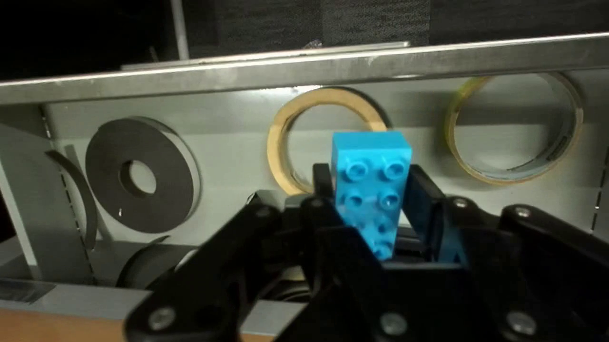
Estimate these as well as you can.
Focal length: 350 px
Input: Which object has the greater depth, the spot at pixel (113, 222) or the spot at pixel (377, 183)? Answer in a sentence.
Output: Of the two, the spot at pixel (113, 222) and the spot at pixel (377, 183), the farther is the spot at pixel (113, 222).
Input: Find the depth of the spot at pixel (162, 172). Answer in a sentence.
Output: The spot at pixel (162, 172) lies at roughly 35.7 cm from the camera.
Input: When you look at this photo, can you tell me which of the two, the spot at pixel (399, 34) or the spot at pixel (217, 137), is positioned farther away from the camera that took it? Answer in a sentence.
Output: Of the spot at pixel (399, 34) and the spot at pixel (217, 137), the more distant from the viewpoint is the spot at pixel (399, 34).
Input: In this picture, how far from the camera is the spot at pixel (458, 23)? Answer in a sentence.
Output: The spot at pixel (458, 23) sits 105.1 cm from the camera.
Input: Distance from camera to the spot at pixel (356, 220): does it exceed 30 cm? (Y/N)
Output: N.
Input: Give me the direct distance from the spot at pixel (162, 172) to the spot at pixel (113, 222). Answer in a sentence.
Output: The actual distance between the spot at pixel (162, 172) and the spot at pixel (113, 222) is close to 10.2 cm.
